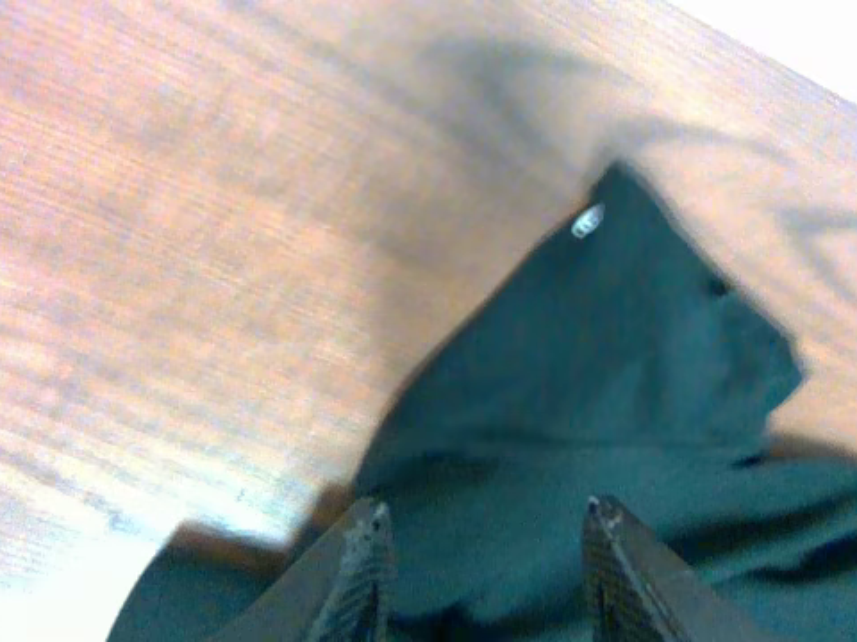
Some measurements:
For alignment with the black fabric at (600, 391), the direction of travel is right.
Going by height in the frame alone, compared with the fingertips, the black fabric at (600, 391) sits higher.
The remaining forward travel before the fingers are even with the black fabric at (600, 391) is 0.157 metres.
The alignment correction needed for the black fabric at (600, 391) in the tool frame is 0.052 metres right and 0.075 metres down.
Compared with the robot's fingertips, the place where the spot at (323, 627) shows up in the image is lower.
